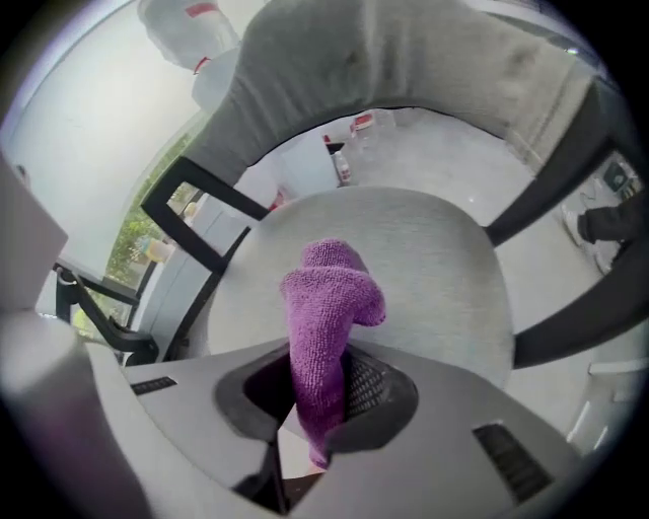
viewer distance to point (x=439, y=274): 0.14 metres
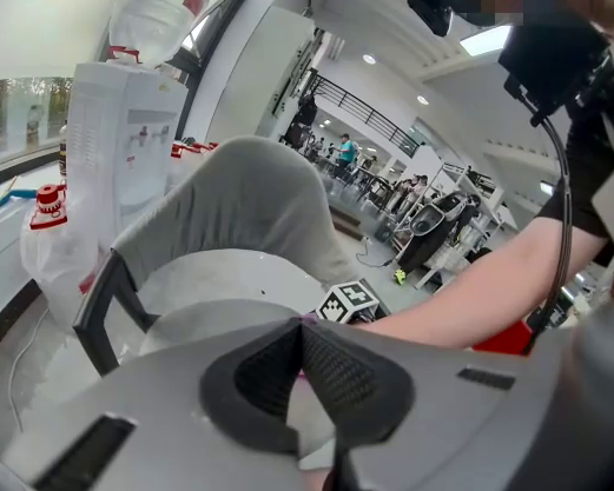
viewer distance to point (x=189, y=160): 0.93 metres
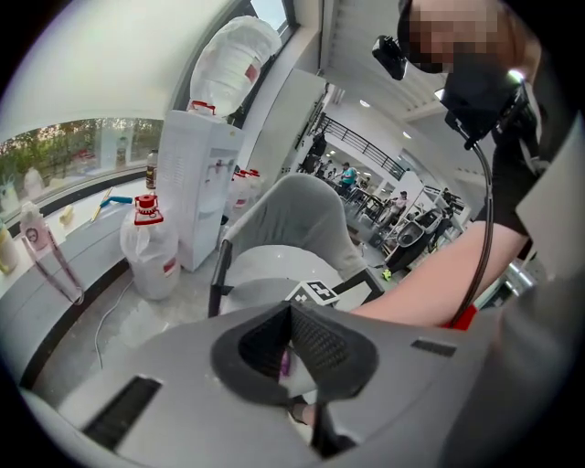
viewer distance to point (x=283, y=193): 0.43 metres
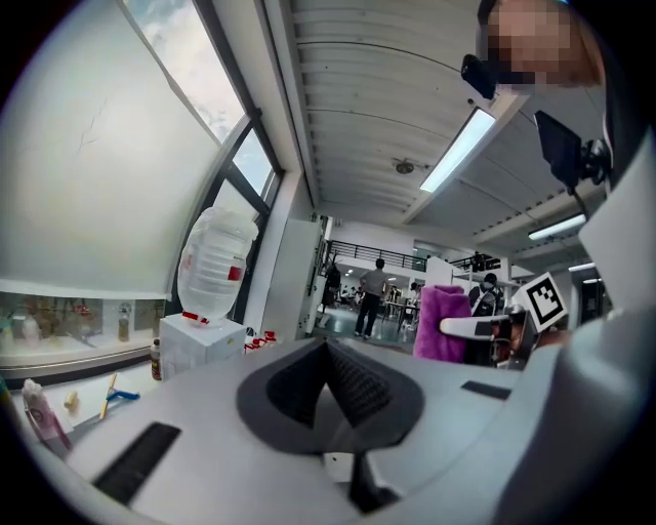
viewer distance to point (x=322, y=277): 2.70 metres
